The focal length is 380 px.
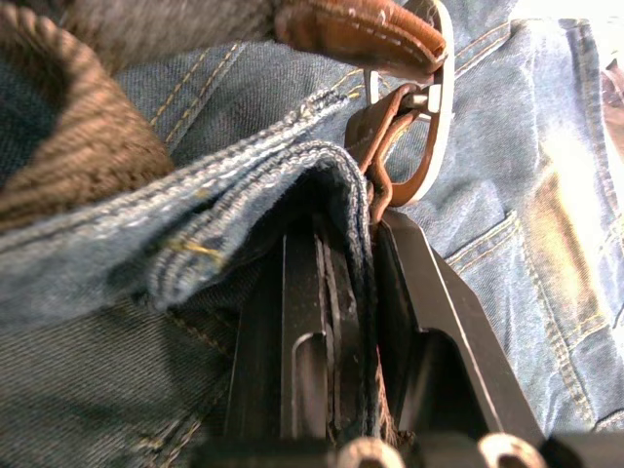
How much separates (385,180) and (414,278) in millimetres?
26

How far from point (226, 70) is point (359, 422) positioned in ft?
0.37

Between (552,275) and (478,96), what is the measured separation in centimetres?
12.9

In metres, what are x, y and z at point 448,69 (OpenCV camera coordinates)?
(0.029, -0.034, 0.082)

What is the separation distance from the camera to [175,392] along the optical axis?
0.09 m

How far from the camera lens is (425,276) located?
0.219 feet

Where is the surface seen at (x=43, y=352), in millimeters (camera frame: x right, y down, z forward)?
(-59, 27, 82)

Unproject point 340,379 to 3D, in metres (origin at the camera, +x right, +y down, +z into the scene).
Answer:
(0.004, 0.025, 0.063)

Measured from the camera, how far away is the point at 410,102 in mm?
84

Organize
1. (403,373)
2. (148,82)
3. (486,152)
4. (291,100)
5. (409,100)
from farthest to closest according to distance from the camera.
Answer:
1. (486,152)
2. (291,100)
3. (148,82)
4. (409,100)
5. (403,373)

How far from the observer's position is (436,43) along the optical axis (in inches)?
2.95

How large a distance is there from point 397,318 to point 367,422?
0.067 feet

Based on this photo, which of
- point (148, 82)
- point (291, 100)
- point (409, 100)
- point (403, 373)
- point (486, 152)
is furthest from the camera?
point (486, 152)

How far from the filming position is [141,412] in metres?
0.09

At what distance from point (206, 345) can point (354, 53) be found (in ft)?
0.26

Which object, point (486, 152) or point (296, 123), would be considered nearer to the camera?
point (296, 123)

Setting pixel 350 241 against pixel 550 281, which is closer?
pixel 350 241

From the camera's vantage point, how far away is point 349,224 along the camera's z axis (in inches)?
2.87

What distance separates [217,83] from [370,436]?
4.36 inches

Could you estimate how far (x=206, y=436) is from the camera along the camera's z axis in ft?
0.30

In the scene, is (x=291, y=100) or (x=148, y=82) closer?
(x=148, y=82)

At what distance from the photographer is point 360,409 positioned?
0.216ft

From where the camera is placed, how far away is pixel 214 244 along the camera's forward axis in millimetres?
61
